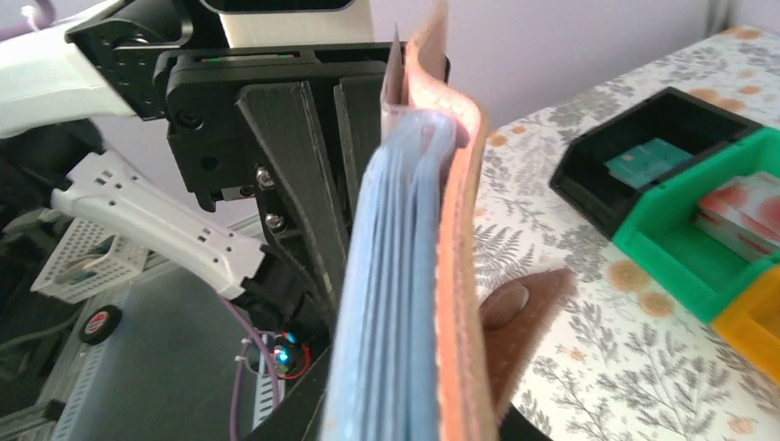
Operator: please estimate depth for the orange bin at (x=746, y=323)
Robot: 32.6 centimetres
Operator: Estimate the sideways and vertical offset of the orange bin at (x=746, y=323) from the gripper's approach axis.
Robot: Right 28.8 centimetres / down 14.3 centimetres
